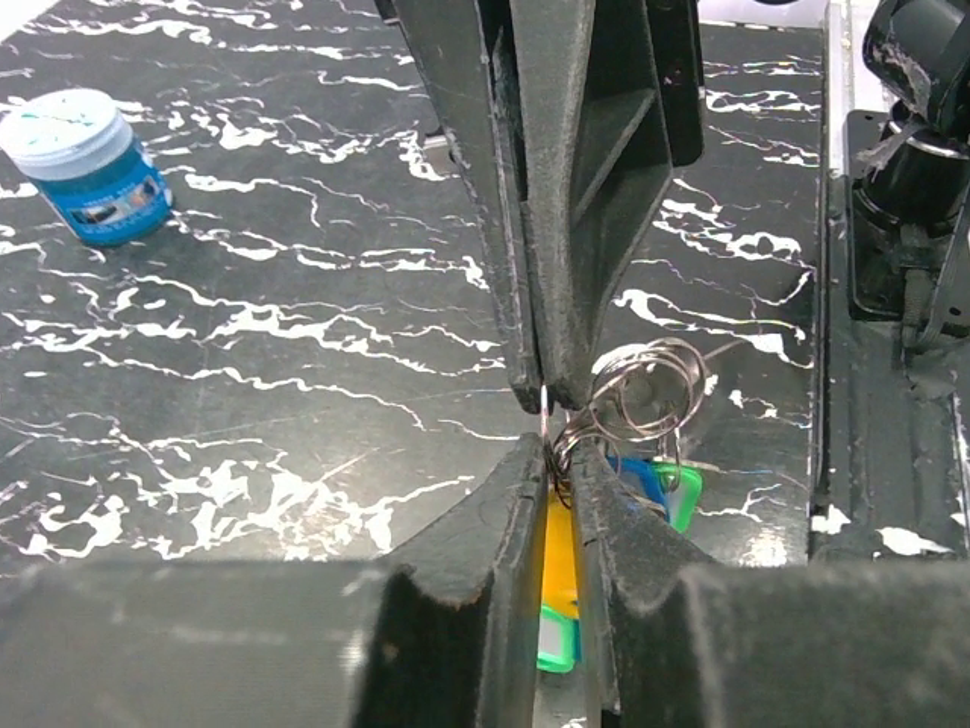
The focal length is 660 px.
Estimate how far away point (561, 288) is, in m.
0.124
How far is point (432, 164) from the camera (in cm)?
45.6
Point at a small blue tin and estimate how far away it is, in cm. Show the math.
Pixel: (67, 140)
Opposite edges: (48, 201), (131, 129)
Size in the image = √((131 - 48)² + (201 - 129)²) = 110 px
True size ≈ 6.4 cm
Depth = focal length × true size / size in the image = 660 × 6.4 / 110 = 38.4 cm
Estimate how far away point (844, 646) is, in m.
0.031
